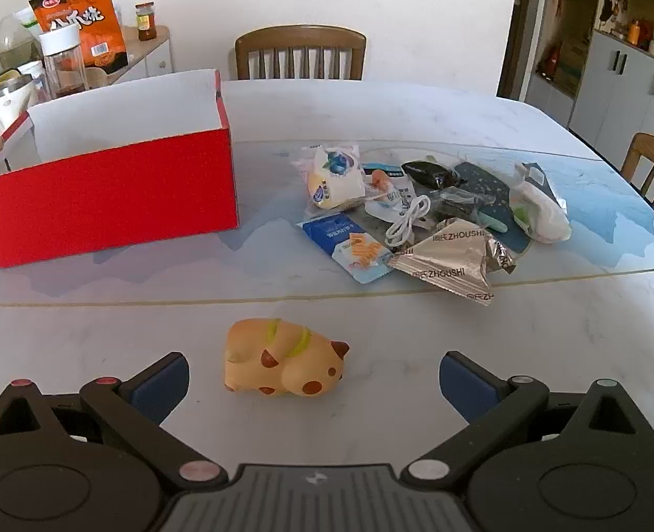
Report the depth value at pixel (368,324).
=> 315 mm
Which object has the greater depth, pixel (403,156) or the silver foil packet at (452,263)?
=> pixel (403,156)
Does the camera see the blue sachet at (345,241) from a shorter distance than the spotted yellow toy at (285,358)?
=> no
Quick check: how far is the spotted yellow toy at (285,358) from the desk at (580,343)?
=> 278 mm
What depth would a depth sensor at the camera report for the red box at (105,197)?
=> 298 mm
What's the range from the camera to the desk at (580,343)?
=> 310 mm
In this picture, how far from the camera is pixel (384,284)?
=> 348 mm
